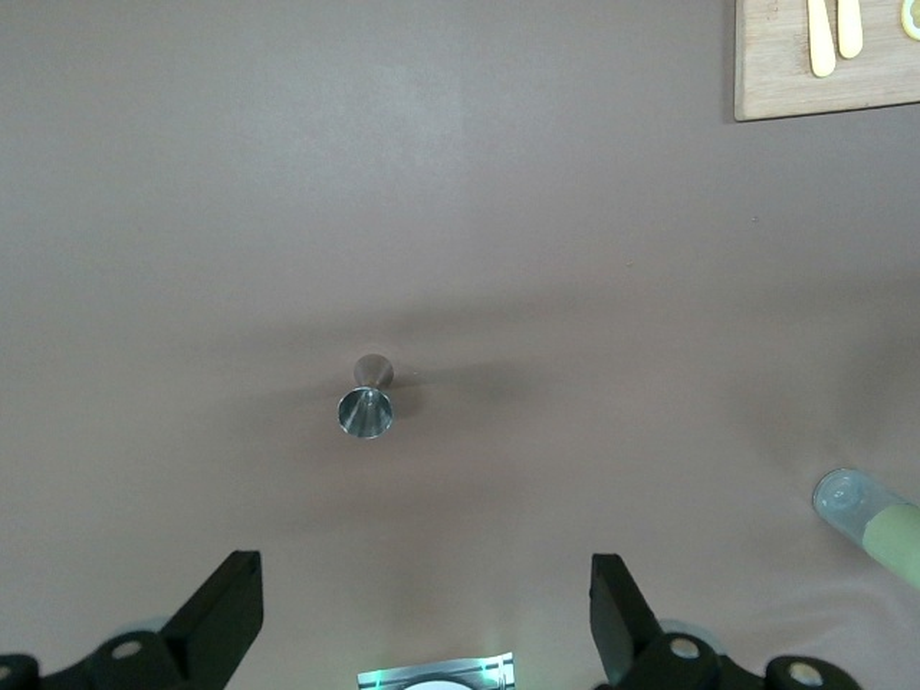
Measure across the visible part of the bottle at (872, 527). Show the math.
Real span ≈ 7.1 cm
Edges: (860, 547), (895, 494)
Span in the image = √((895 − 860)² + (547 − 494)²) = 64 px
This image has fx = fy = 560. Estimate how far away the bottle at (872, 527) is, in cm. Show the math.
Distance from the camera = focal length × real span ÷ span in the image = 560 × 7.1 ÷ 64 = 62.1 cm
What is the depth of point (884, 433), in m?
0.667
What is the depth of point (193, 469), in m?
0.596
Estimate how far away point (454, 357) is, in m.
0.591
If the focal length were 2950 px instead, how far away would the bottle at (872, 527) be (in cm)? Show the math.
Distance from the camera = focal length × real span ÷ span in the image = 2950 × 7.1 ÷ 64 = 327.3 cm
